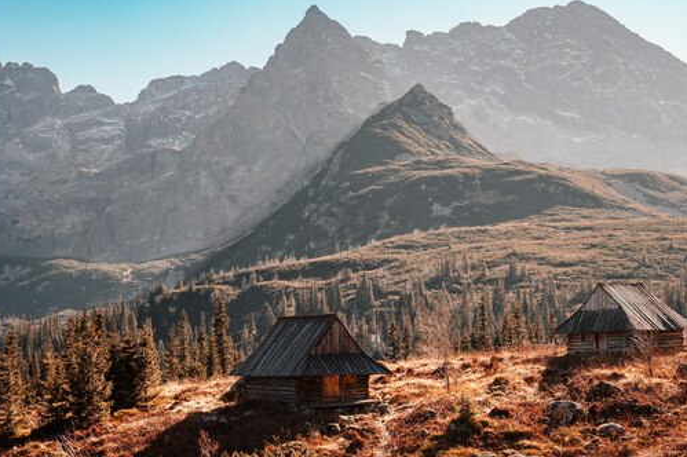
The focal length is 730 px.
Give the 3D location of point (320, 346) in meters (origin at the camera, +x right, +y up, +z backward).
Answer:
(-1.73, -8.77, -54.02)

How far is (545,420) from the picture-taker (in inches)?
1586

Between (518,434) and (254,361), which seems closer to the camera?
(518,434)

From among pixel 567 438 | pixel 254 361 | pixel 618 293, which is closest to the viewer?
pixel 567 438

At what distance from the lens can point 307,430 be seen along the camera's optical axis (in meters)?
44.3

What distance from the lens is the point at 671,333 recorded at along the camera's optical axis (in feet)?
219

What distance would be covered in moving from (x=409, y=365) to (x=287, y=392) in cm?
2374

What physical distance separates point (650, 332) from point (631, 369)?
14.3 metres

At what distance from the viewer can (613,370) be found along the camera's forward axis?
50318 millimetres

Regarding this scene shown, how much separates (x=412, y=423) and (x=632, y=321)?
98.0 ft

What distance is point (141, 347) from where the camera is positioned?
59.7 m

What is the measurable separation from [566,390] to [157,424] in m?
26.5

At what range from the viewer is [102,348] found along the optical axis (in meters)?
72.4

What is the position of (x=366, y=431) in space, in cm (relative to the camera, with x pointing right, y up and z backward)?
(141, -1224, -4350)

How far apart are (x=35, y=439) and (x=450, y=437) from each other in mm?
25404

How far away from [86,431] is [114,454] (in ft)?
20.9

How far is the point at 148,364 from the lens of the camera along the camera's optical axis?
6231cm

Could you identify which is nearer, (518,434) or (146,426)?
(518,434)

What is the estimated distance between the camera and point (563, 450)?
35.3m

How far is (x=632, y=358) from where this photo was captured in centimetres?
5874

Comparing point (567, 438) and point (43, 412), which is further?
point (43, 412)

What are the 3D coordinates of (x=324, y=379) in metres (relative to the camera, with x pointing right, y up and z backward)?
(-1.40, -11.05, -53.13)

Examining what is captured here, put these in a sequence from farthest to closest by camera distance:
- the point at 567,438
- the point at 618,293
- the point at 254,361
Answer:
1. the point at 618,293
2. the point at 254,361
3. the point at 567,438
